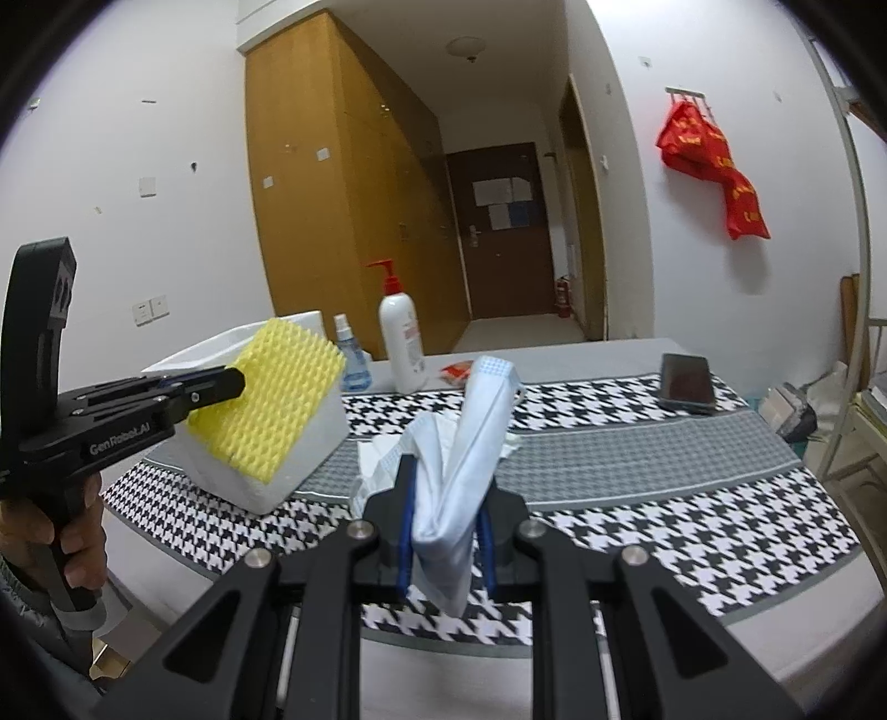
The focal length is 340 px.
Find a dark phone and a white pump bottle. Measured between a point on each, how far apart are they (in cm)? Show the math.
Dark phone: pixel (684, 382), depth: about 36.1 cm
White pump bottle: pixel (402, 343), depth: about 48.1 cm
Gap in the image plane: about 37.6 cm
Depth gap = 48.1 - 36.1 = 12.0 cm
Total distance = sqrt(gap in the image plane^2 + depth gap^2) = sqrt(37.6^2 + 12.0^2) = 39.5 cm
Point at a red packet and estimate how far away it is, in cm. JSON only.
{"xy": [457, 371], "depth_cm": 50.5}
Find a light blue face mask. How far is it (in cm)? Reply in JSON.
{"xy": [471, 443], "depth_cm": 10.0}
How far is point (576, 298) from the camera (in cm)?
317.8
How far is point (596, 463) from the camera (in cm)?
28.8
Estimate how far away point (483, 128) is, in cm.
313.9
